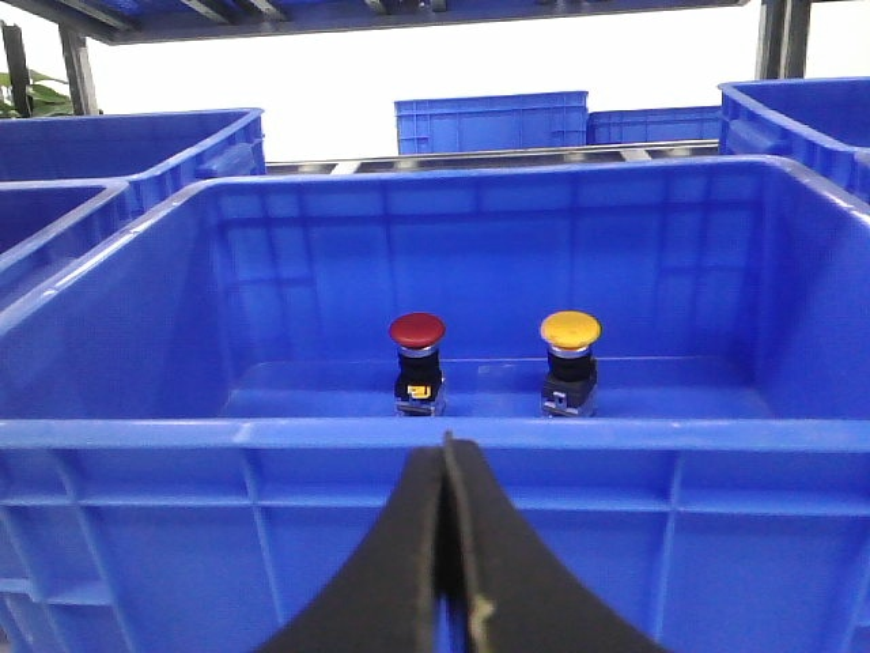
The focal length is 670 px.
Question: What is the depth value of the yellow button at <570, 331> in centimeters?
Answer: 44.1

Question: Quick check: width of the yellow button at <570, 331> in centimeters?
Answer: 3.9

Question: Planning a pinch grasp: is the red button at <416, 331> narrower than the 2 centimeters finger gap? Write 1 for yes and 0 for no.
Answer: 0

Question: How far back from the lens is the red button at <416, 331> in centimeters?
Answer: 45.5

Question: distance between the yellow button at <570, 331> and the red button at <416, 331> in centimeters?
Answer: 10.2

